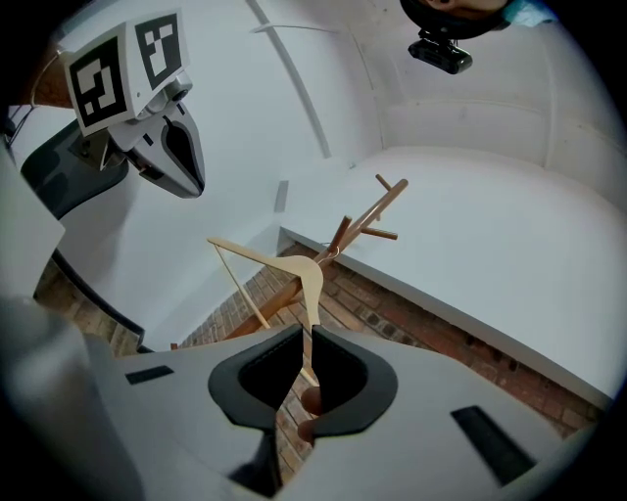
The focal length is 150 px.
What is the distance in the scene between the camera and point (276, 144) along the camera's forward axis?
0.856 m

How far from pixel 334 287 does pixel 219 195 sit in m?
0.831

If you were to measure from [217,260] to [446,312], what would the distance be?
109.4 cm

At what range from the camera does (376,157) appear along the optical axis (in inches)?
50.94

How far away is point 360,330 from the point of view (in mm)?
463

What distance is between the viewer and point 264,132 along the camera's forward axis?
0.784 meters

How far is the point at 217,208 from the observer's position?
78.4 cm

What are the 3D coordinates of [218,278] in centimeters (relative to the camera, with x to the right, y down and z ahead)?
(-58.6, 17.4, 81.6)

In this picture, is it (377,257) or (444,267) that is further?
(377,257)

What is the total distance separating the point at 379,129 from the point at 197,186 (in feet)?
5.934

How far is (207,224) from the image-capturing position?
762 millimetres

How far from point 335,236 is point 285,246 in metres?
0.748

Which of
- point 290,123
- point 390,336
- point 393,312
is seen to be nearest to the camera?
point 390,336

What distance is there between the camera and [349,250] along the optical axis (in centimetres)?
56.1

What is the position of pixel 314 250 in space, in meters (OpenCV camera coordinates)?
(0.007, 0.005, 0.877)

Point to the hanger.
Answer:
[294, 266]

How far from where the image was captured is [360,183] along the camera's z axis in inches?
37.50
